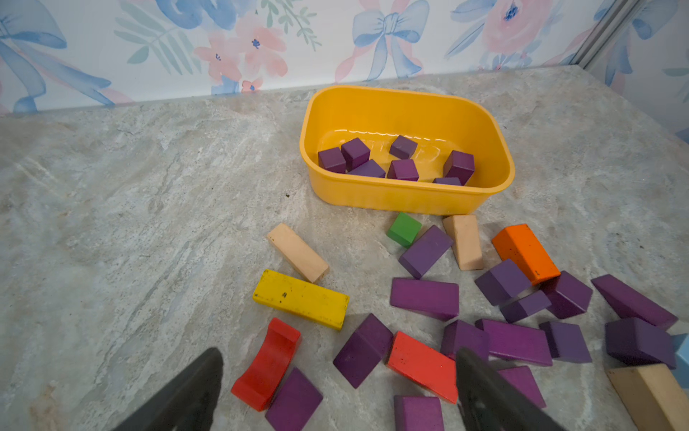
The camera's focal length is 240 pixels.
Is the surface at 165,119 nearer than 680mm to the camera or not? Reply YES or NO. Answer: YES.
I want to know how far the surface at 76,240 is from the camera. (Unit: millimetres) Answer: 267mm.
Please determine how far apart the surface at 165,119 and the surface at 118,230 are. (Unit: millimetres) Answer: 190mm.
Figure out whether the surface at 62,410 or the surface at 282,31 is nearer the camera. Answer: The surface at 62,410.
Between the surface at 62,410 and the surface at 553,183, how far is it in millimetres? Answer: 586mm.
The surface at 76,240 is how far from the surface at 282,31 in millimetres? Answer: 392mm.
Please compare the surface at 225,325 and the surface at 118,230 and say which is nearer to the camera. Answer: The surface at 225,325.
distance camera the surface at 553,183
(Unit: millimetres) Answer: 350mm.
